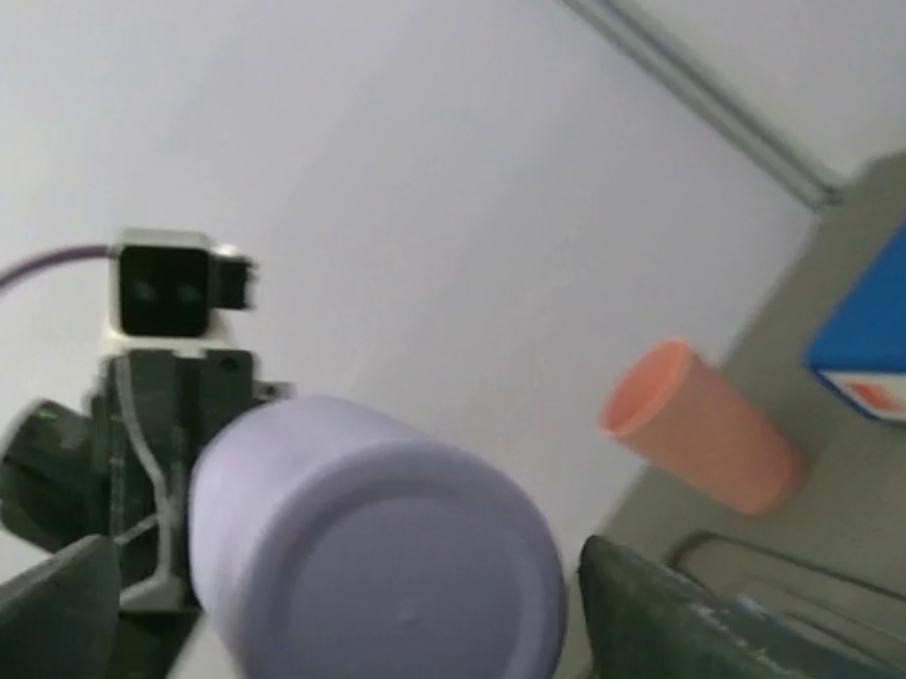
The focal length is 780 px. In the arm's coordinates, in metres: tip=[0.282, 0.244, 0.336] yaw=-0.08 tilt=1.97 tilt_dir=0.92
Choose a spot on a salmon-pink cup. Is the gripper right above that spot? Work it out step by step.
Salmon-pink cup: pixel (674, 409)
Where the gripper would land: (350, 550)
Offset right in the image ≈ 0.113 m
Offset up in the image ≈ 0.379 m
Image right, in the arm's axes = (cos(yaw), sin(yaw)) = (cos(-0.08), sin(-0.08)) = (0.997, -0.080)
Image up, in the arm's axes = (-sin(yaw), cos(yaw)) = (0.080, 0.997)
Move = offset right * image right + offset up * image up = 0.113 * (0.997, -0.080) + 0.379 * (0.080, 0.997) = (0.143, 0.369) m
New position = tip + move = (0.282, 0.244) + (0.143, 0.369) = (0.425, 0.613) m
Distance to move = sqrt(0.143^2 + 0.369^2) = 0.396 m
Lined up (within 0.02 m)? 0.396 >= 0.02, so no
